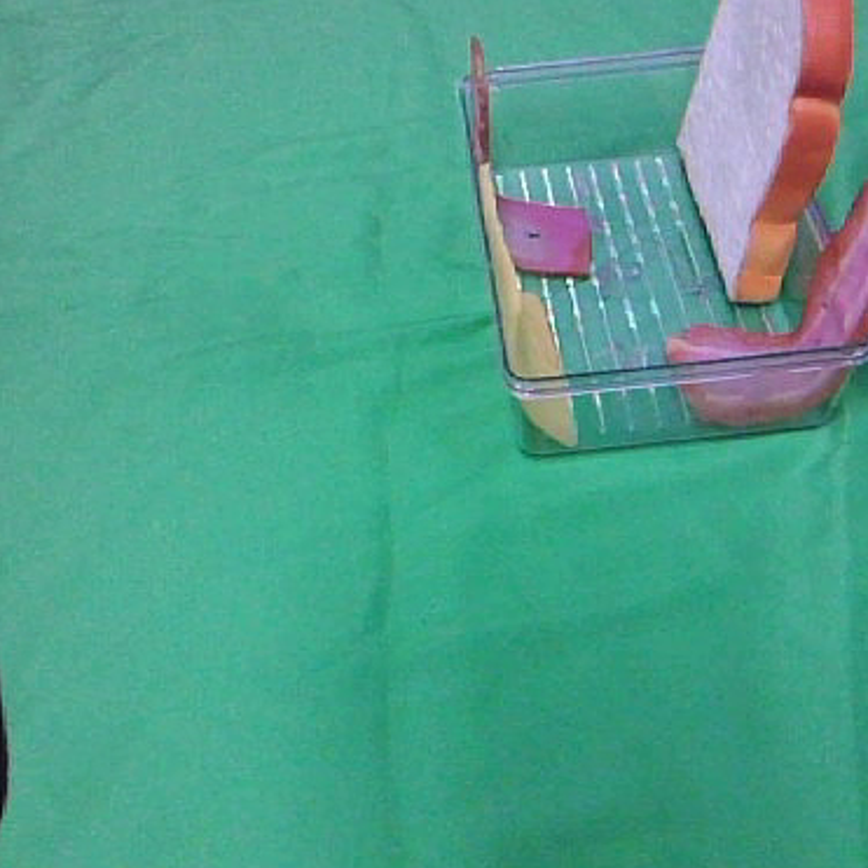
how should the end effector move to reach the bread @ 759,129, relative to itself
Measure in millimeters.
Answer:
Right: 120mm / up: 9mm / forward: 352mm
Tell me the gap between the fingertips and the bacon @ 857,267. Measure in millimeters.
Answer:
334mm
